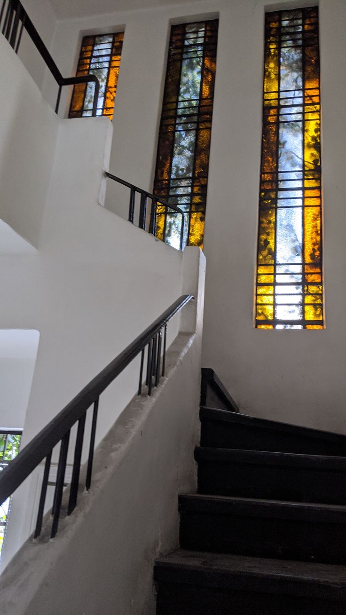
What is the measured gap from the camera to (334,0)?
5.79 m

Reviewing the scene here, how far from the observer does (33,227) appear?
390 cm

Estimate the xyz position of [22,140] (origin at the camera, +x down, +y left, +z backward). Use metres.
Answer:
(-1.25, 1.13, -3.72)

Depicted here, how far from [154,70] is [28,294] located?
12.2 feet

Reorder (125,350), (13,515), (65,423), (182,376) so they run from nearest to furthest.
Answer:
(65,423) → (125,350) → (182,376) → (13,515)

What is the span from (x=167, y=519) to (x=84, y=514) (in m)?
0.76

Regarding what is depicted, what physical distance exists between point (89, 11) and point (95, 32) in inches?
10.2

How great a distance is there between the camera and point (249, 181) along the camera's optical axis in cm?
533

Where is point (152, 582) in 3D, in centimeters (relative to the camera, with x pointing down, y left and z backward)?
(104, 8, -187)

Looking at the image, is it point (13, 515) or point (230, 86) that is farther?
point (230, 86)

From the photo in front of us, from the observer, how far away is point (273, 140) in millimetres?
5547

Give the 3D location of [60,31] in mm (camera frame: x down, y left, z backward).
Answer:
(-3721, 1513, -6680)

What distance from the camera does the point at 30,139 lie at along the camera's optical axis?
12.5ft

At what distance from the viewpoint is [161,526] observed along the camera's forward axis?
80.0 inches

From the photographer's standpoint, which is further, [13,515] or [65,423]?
[13,515]

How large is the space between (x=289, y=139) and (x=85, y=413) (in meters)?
4.84

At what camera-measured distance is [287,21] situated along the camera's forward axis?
19.9ft

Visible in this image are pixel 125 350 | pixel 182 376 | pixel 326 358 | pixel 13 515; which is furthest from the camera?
pixel 326 358

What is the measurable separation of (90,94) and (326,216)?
351cm

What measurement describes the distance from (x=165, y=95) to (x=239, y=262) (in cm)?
254

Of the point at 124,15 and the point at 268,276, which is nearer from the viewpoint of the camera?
the point at 268,276

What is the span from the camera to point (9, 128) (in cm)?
354

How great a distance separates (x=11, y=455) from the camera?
5.38m
